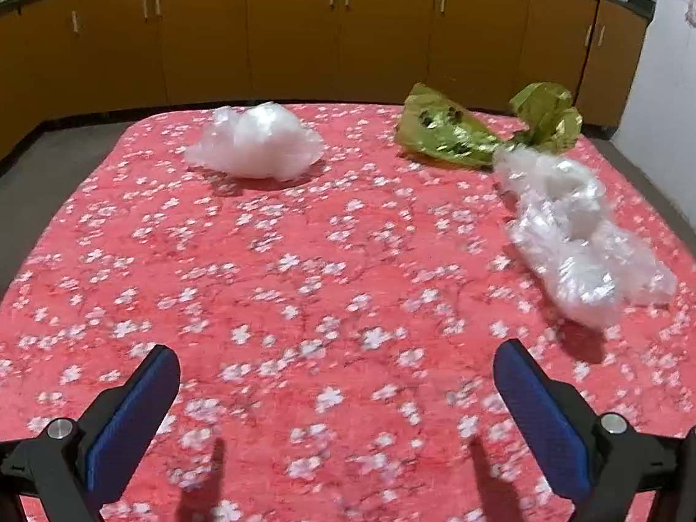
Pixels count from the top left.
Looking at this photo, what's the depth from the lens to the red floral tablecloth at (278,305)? Seen from the camera, the red floral tablecloth lies at a depth of 20.4 cm.
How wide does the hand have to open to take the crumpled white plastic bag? For the crumpled white plastic bag, the width is 5.3 cm.
